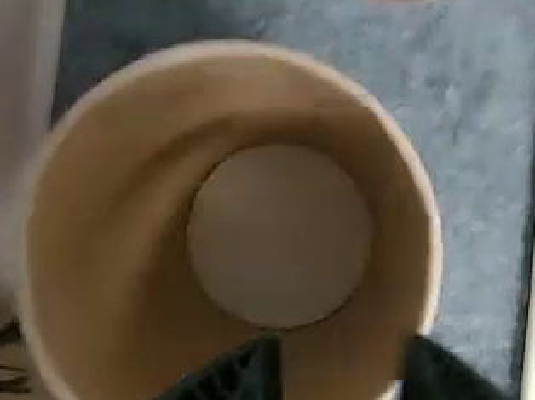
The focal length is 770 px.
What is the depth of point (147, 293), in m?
0.18
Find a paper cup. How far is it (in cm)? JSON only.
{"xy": [229, 191], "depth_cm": 21.8}
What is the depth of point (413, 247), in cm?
15.5
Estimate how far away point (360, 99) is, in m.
0.13
